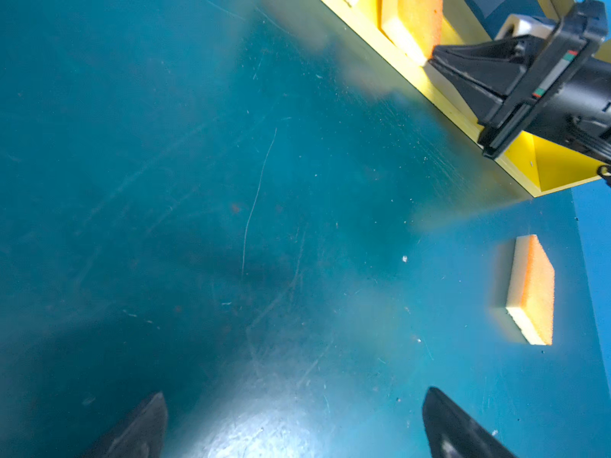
For the fingertips to be even with the sponge at column 529, row 306, the arm must advance 0.17 meters.
In the photo, the sponge at column 529, row 306 is found to the right of the gripper.
